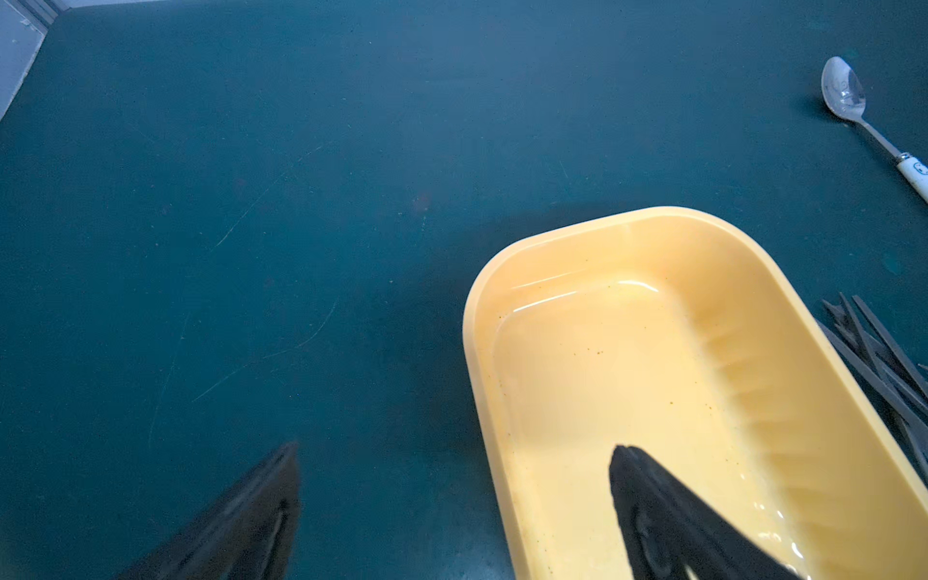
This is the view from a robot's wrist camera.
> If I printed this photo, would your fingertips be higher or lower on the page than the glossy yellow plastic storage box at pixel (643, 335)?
The fingertips are lower in the photo.
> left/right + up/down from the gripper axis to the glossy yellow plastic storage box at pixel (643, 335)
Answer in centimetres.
Go 12.1 centimetres to the right and 3.8 centimetres down.
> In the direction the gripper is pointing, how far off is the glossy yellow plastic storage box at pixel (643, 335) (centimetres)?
11.5 centimetres in the pointing direction.
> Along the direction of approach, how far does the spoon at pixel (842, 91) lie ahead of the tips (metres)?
Around 0.256 metres forward.
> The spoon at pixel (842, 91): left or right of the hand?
Right, judging by the image.
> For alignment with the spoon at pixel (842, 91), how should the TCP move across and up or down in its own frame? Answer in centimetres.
The alignment correction needed for the spoon at pixel (842, 91) in the gripper's own frame is 32.9 centimetres to the right and 10.1 centimetres up.
